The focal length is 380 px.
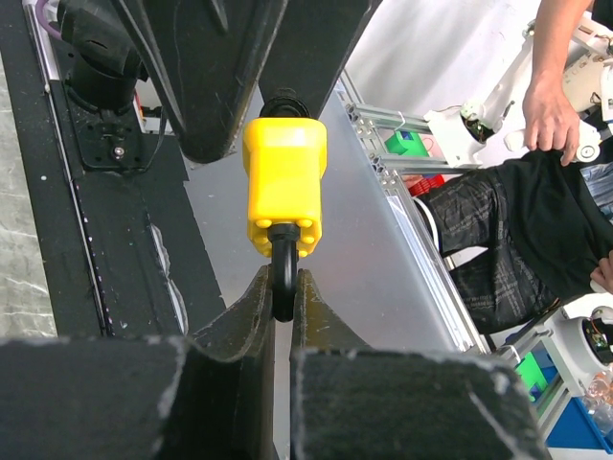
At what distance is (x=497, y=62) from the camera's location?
1.52 m

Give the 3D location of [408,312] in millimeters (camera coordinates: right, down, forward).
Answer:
(164, 128, 595)

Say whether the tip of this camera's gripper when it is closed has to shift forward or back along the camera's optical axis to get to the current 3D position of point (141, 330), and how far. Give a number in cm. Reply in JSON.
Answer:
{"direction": "forward", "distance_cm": 20.3}

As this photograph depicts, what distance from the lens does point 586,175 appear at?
0.82 metres

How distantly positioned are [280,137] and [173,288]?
0.31 meters

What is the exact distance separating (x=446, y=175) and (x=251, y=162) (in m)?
0.89

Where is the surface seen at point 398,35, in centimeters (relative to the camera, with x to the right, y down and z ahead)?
(29.2, -61.2, 116.0)

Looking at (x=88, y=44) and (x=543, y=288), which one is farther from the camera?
(x=543, y=288)

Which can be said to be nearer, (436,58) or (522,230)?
(522,230)

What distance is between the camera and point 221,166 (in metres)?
0.49

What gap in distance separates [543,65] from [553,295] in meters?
0.49

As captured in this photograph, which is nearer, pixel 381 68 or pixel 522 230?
pixel 522 230

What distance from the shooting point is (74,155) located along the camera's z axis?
1.267ft

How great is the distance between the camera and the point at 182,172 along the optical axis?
454 millimetres

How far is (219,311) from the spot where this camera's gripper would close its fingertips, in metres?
0.28

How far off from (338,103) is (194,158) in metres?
0.69

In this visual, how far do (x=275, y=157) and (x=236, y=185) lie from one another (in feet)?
1.28

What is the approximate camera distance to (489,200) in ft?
2.85

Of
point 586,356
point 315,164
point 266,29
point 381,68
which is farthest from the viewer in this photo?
point 381,68

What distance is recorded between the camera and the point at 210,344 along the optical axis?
74 millimetres

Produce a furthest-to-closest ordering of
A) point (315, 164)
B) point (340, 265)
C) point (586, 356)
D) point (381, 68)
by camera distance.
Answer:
point (381, 68)
point (586, 356)
point (340, 265)
point (315, 164)

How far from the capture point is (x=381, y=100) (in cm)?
144.5

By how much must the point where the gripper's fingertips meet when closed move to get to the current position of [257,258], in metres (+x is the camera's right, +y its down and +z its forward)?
(-0.053, 0.014, 0.315)

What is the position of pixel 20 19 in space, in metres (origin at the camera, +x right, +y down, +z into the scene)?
(-0.323, -0.241, 0.422)

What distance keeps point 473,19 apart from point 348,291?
3.852 feet

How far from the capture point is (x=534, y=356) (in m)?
0.77

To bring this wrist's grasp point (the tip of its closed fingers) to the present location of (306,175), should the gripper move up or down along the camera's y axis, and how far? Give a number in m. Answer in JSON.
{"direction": "up", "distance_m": 0.035}
